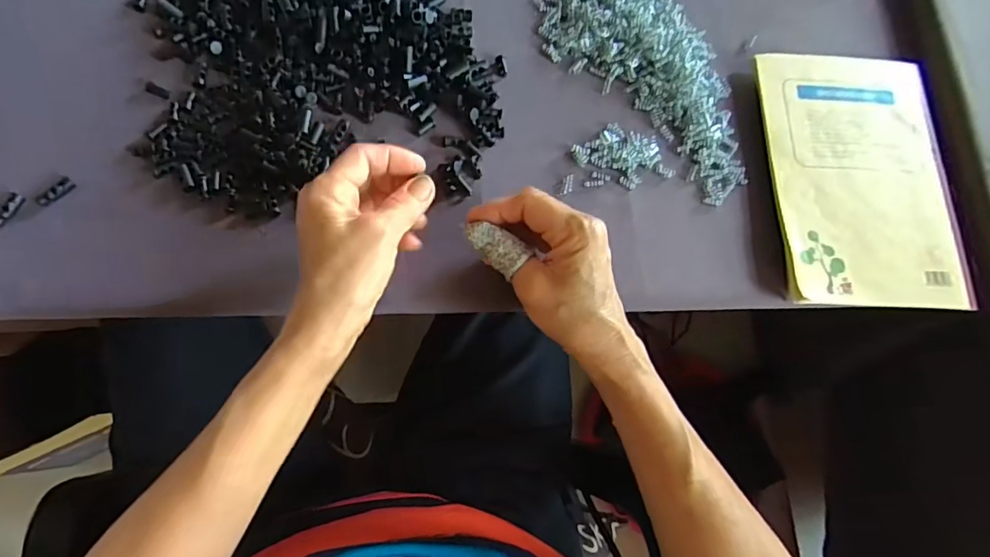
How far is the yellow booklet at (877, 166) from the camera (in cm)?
38.5
